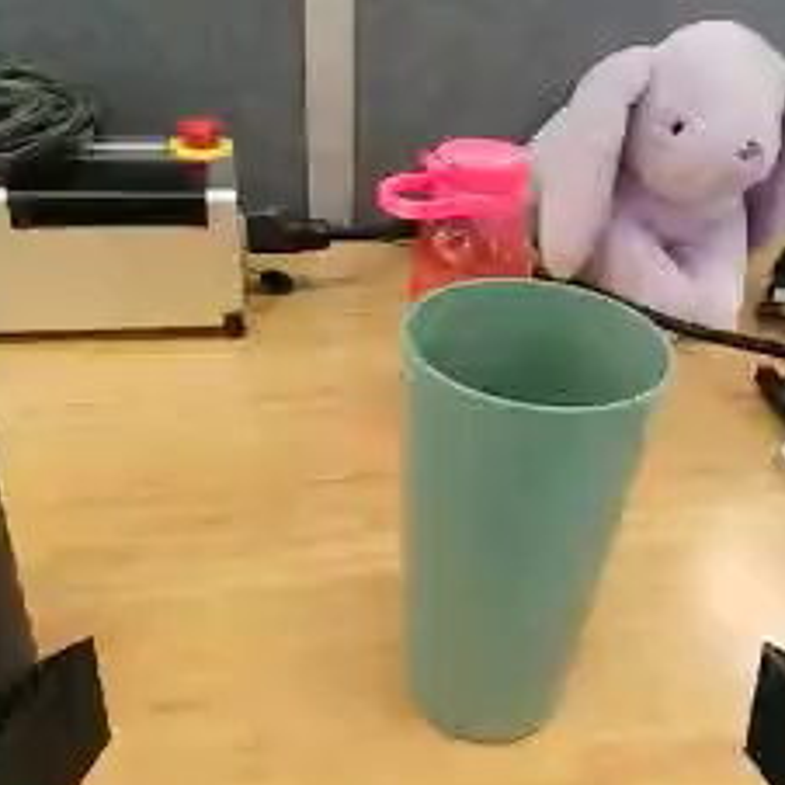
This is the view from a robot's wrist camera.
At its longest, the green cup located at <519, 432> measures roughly 168mm.
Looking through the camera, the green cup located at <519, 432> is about 232mm away.
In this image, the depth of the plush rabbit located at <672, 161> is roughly 556mm.
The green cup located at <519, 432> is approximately 68mm in width.
